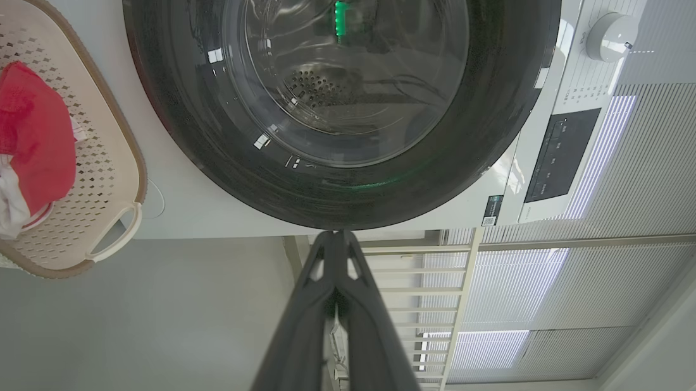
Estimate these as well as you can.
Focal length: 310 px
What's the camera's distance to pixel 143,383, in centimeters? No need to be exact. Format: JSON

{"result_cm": 60}

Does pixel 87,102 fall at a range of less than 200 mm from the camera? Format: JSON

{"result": false}

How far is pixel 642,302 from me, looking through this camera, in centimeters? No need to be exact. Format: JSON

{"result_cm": 202}

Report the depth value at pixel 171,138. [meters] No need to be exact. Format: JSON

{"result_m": 0.44}

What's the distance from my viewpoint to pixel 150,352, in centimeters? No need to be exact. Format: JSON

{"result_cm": 62}

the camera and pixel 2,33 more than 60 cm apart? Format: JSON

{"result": false}

